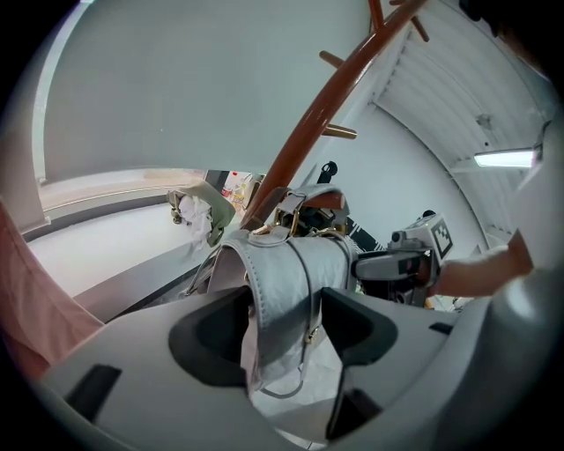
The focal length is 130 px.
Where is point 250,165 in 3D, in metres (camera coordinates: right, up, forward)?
(-0.234, 0.432, 0.905)

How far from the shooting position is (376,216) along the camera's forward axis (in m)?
2.127

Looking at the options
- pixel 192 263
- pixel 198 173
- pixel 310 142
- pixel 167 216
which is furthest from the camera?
pixel 198 173

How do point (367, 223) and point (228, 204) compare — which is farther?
point (367, 223)

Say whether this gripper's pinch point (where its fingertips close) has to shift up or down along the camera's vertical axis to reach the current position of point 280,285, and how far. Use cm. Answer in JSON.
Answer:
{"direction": "up", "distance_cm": 1.8}

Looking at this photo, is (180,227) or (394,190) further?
(394,190)

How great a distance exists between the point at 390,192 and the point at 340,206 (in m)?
2.672

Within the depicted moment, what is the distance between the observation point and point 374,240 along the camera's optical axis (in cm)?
218.3

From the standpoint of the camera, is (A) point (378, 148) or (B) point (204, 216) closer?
(B) point (204, 216)

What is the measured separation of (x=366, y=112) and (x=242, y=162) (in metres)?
2.554

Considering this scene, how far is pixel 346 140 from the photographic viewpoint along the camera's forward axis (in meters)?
1.993

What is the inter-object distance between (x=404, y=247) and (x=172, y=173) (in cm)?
100.4

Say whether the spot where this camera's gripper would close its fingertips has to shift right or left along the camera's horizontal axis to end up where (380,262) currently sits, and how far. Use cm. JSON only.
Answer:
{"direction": "right", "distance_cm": 11.4}

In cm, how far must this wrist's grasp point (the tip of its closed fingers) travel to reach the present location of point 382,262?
12.1

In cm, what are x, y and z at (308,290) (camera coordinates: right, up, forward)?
(1.7, -4.3, 8.0)

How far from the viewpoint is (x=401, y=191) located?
6.144 ft

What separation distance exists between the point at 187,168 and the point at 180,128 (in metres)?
0.192

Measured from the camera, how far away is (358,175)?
82.18 inches

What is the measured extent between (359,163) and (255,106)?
215.0cm

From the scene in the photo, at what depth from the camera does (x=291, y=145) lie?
153 mm

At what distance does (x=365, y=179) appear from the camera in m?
2.058

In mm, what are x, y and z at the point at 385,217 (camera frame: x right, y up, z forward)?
(1868, 134, 2072)

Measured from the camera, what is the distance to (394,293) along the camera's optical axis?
0.172 m

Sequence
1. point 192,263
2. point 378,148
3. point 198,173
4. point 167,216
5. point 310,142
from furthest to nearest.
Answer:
1. point 378,148
2. point 198,173
3. point 192,263
4. point 167,216
5. point 310,142

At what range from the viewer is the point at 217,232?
59.1 centimetres

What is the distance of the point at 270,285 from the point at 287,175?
140 millimetres

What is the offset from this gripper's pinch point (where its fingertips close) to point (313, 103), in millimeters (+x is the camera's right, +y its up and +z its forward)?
(31, 208, 23)
